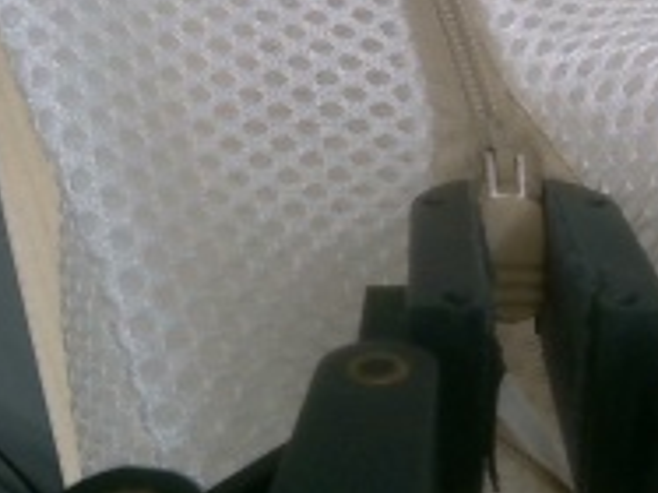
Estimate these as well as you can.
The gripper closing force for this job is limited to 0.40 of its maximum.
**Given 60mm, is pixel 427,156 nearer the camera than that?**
no

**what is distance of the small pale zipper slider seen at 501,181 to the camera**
97mm, roughly.

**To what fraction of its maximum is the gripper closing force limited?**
The gripper closing force is limited to 0.40 of its maximum.

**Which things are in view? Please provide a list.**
White mesh fabric, zipper, pale pull tab, dark gripper, pale surface

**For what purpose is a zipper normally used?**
A zipper is normally used to fasten and unfasten two edges of fabric.

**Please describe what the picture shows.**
The picture shows a dark gripper with its jaws on either side of a pale zipper pull, next to white mesh fabric.

